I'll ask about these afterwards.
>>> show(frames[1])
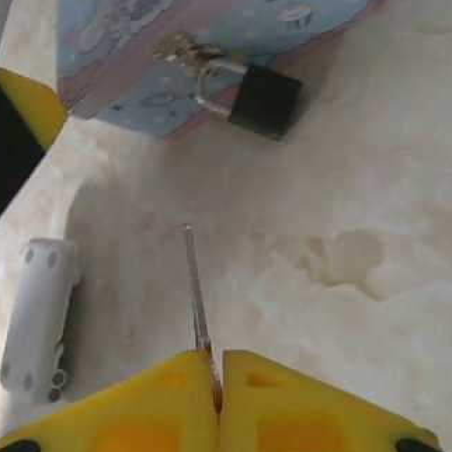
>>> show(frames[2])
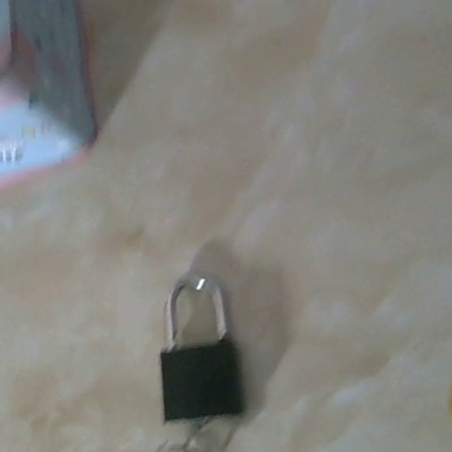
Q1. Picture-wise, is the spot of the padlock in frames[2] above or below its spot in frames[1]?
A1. below

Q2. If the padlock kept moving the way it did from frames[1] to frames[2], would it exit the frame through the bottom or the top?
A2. the bottom

